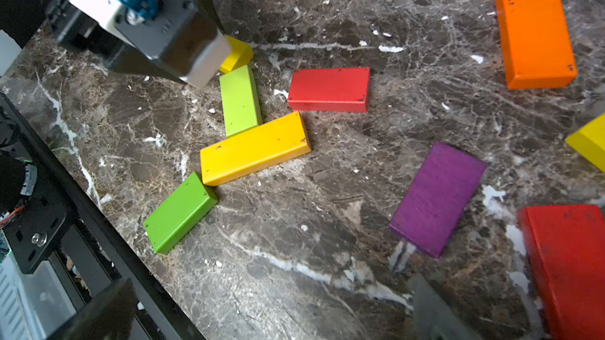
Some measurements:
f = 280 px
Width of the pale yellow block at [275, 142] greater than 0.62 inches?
yes
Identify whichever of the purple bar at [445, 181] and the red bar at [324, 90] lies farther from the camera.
That would be the red bar.
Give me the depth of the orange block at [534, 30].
I'd estimate 6.9 inches.
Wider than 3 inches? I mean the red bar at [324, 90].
no
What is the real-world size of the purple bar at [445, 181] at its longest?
Probably 2.3 inches.
